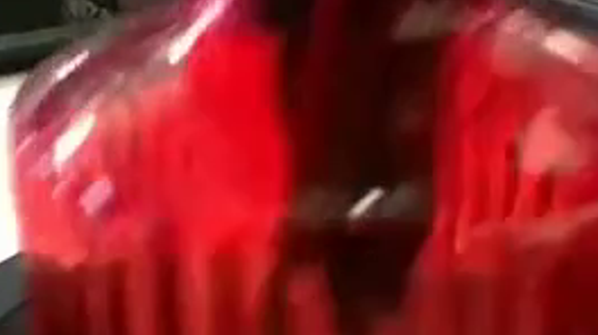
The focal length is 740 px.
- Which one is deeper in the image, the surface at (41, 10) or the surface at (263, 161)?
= surface at (41, 10)
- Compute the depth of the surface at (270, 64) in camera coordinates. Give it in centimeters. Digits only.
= 6.4
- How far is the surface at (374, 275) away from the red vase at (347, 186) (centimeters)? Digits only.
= 0.8
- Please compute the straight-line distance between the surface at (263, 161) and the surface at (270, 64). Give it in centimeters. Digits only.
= 0.9
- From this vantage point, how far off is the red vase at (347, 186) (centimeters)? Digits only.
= 6.6
